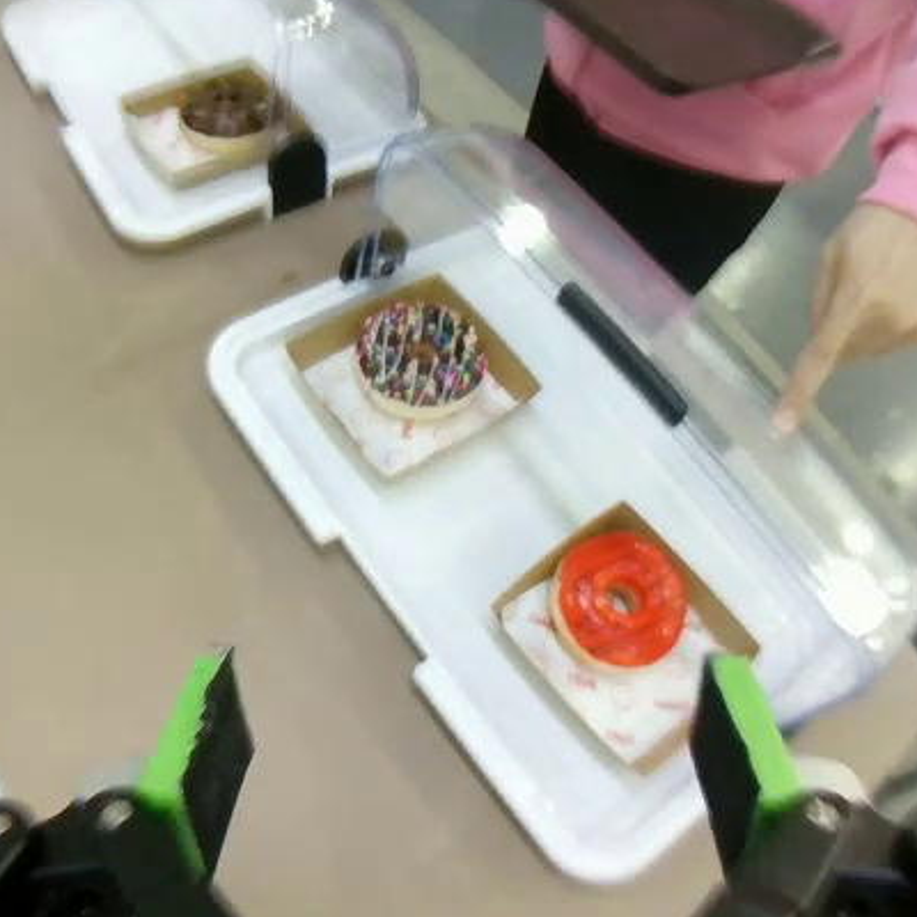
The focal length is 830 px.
Taking image rows numbered from the top, is the row of the red-glazed donut near column 617, row 597 minus the row of the sprinkled donut near column 418, row 356 positive or negative?
positive
To decrease the gap between the red-glazed donut near column 617, row 597 and the sprinkled donut near column 418, row 356 by moving only the red-glazed donut near column 617, row 597, do I sweep it right or left in the image?
left
Swinging the camera to the left, is the red-glazed donut near column 617, row 597 lost from view earlier or later than the middle of the current shot?
earlier
